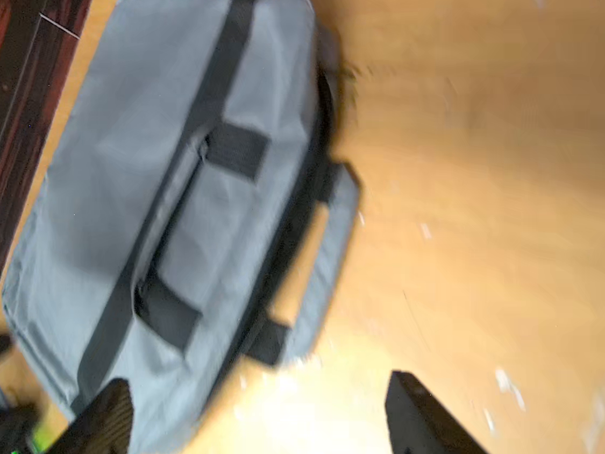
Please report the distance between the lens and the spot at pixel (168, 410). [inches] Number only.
10.9
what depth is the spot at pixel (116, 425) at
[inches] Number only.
3.4
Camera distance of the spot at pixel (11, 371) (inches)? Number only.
19.1
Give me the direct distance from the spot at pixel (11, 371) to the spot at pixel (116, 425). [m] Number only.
0.568
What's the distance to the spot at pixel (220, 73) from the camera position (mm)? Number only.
296
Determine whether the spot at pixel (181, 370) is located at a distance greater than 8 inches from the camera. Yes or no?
yes
